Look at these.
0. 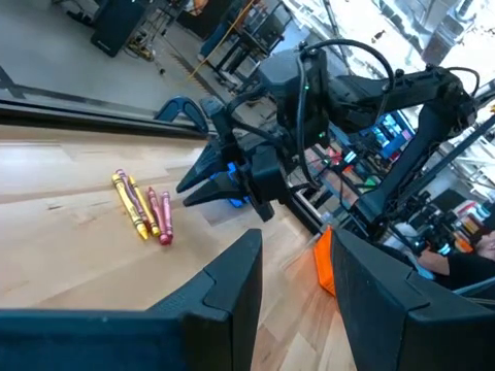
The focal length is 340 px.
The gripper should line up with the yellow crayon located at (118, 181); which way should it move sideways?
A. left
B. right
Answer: A
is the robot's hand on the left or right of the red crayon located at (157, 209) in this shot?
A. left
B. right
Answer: B
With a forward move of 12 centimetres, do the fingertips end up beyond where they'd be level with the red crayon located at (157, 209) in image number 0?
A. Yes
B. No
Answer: B
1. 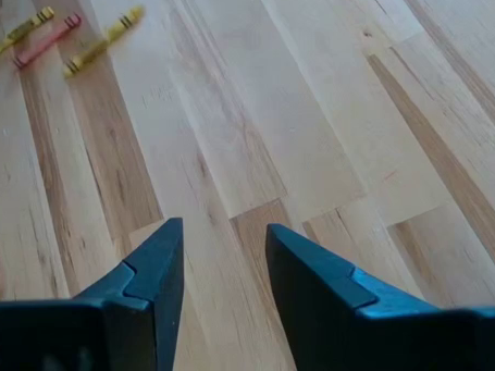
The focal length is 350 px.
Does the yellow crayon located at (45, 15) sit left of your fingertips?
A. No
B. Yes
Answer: B
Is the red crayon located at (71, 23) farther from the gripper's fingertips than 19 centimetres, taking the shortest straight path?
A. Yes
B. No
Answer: A
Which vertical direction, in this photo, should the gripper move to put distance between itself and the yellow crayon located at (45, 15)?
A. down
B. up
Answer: A
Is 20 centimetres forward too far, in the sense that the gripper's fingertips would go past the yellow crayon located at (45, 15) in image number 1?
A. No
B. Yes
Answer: A
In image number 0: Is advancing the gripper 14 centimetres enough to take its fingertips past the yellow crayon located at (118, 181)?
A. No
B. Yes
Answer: A
